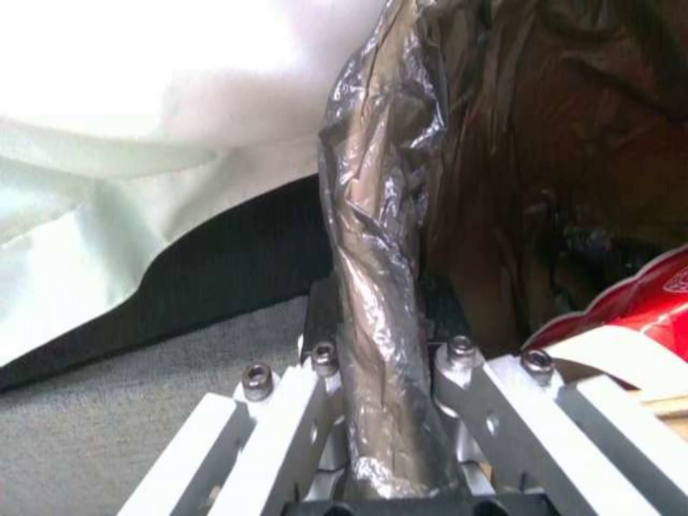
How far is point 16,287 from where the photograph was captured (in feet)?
0.456

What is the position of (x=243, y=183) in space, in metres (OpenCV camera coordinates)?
(-0.051, -0.029, 0.177)

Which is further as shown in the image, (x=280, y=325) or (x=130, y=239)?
(x=280, y=325)

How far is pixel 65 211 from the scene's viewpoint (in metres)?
0.135

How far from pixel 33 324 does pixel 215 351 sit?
12.4 cm

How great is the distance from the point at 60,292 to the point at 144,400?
0.124 m

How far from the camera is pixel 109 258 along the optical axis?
0.151 meters

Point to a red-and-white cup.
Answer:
(644,301)

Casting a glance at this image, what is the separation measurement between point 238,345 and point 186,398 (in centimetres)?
4.7

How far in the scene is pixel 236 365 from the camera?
26.2 cm

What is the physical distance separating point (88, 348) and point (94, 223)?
0.128 m

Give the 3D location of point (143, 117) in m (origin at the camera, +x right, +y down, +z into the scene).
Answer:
(-0.067, -0.036, 0.116)

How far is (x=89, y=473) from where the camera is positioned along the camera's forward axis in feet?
0.936

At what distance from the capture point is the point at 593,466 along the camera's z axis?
0.063 metres

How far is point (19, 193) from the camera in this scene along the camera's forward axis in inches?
4.72

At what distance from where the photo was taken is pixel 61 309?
14.9cm

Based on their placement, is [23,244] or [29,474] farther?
[29,474]
